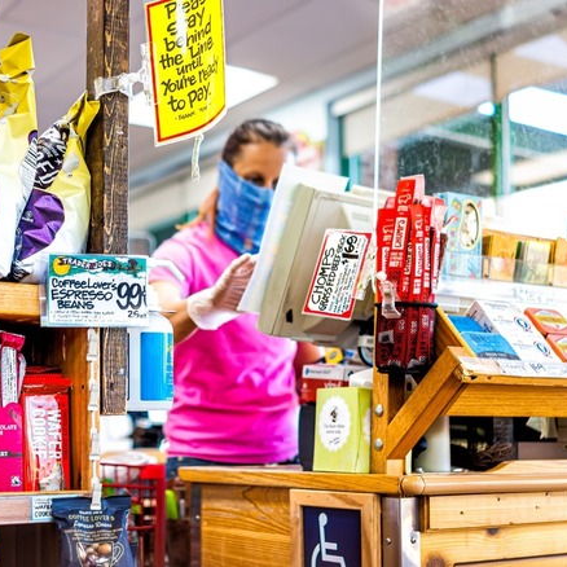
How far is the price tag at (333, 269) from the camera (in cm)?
221.1
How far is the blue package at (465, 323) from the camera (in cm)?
202.1
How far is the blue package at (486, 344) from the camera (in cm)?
197.6
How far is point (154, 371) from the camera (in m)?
1.793
